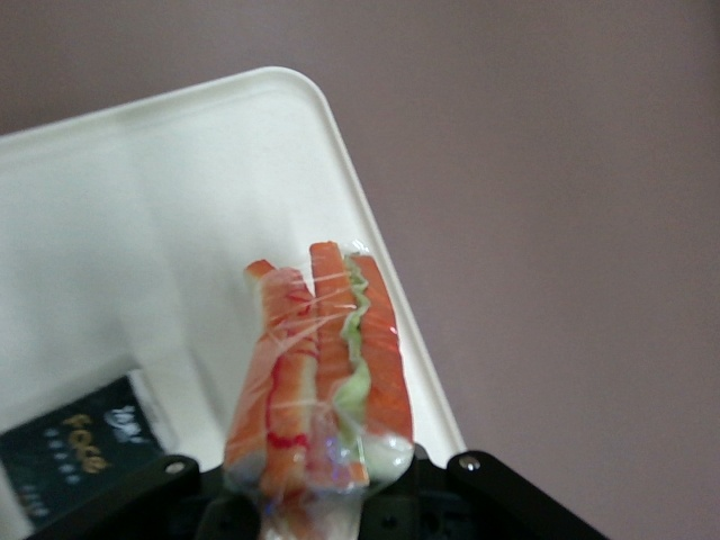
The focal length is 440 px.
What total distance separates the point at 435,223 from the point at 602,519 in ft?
0.855

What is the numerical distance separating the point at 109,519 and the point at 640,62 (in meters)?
0.466

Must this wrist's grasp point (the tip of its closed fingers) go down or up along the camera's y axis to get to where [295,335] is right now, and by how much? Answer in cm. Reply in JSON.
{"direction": "up", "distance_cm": 3.4}

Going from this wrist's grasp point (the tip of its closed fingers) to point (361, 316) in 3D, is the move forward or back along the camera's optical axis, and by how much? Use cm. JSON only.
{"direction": "back", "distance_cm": 2.2}

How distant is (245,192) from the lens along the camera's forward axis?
287mm

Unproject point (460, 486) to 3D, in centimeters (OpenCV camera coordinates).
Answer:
(2.2, 5.0, 10.0)

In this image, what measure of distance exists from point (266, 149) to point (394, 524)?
26.0 centimetres

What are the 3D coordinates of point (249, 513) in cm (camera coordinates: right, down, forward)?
(-2.2, 4.7, 8.3)

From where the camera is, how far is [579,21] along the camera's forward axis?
359 mm

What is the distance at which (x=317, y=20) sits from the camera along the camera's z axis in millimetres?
308

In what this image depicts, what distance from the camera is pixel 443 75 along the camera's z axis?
1.073 ft

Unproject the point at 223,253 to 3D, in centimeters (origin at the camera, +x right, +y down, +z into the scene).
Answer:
(-9.2, -1.1, 28.1)

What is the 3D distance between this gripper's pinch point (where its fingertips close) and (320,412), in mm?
55

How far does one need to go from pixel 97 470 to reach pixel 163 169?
0.180 m

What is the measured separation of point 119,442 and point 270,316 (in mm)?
163

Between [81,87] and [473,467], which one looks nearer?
[473,467]

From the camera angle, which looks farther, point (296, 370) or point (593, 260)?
point (593, 260)

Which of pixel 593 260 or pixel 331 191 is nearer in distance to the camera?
pixel 331 191

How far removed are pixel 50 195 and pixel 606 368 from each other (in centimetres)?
41.0

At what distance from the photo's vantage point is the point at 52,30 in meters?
0.269

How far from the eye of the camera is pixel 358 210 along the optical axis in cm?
30.1

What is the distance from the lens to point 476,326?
0.317 m

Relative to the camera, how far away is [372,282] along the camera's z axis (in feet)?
0.494

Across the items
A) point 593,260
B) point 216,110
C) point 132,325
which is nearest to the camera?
point 132,325

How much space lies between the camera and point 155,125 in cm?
27.8

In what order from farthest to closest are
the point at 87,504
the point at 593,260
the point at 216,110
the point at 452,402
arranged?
the point at 593,260 > the point at 452,402 > the point at 216,110 > the point at 87,504

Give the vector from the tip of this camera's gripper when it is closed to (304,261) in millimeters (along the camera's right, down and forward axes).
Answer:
(-31, -59, 137)
